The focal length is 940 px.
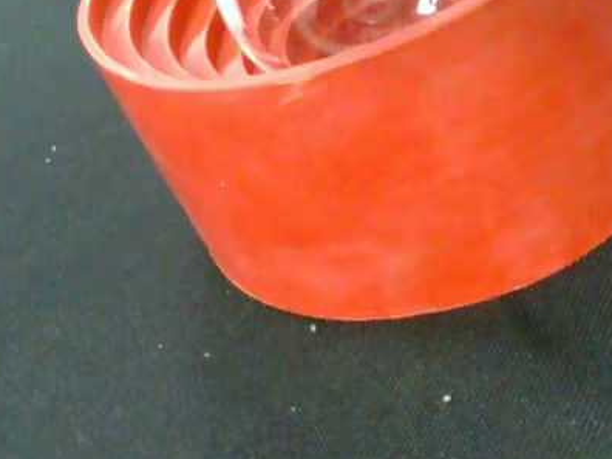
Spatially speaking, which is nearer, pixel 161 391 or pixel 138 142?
pixel 161 391

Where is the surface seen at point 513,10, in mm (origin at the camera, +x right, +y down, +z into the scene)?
(26, -27, 121)

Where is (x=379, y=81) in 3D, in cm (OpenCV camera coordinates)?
(0.9, -1.9, 12.2)

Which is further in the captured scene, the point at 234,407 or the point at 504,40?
the point at 234,407

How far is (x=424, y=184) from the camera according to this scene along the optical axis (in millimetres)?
134

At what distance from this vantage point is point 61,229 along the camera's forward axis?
20.5 centimetres

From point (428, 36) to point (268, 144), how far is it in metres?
0.027

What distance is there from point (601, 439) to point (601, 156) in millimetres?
41

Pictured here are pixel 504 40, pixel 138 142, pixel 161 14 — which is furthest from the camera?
pixel 138 142

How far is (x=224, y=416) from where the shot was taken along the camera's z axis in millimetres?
153

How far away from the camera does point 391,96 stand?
0.405 feet

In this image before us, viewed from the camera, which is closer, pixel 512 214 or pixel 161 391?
pixel 512 214

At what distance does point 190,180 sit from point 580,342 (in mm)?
64

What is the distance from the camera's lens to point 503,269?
147 millimetres

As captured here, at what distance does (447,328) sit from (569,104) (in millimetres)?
40

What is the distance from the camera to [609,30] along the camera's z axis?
132mm

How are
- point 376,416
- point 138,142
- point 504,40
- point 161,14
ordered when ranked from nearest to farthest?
1. point 504,40
2. point 376,416
3. point 161,14
4. point 138,142

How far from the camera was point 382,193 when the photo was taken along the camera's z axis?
0.135 m

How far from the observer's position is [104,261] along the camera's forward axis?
19.3cm

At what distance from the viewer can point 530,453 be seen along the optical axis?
5.17 inches

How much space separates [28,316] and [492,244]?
9.7 cm

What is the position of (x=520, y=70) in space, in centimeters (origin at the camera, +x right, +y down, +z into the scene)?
(2.8, -2.1, 12.6)

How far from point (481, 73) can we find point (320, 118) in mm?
21
